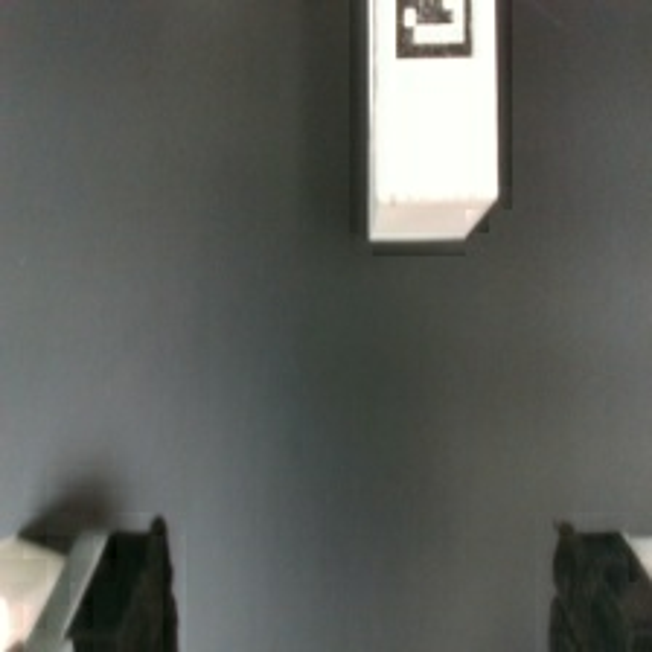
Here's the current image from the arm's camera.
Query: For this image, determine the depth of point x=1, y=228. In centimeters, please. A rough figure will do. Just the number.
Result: 15
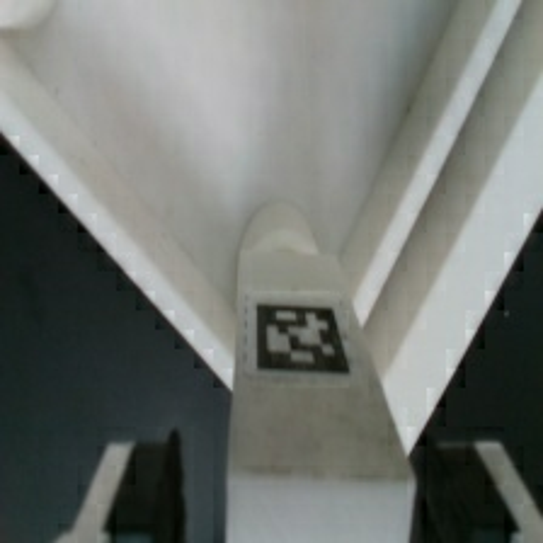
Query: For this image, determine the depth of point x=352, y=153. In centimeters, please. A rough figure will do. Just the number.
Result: 16
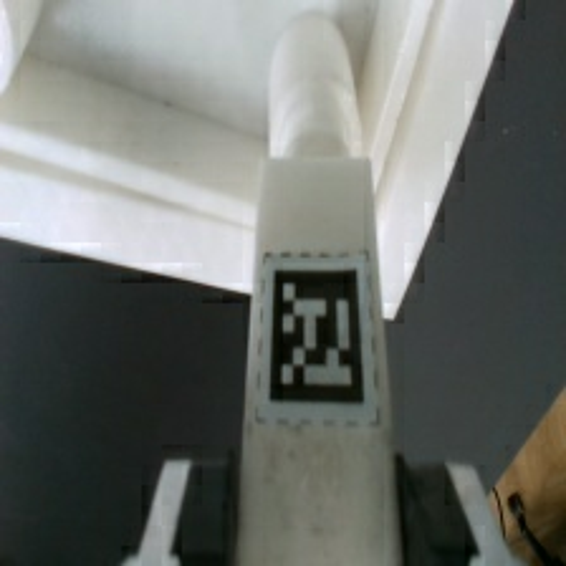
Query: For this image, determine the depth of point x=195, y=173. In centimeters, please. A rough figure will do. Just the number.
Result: 15
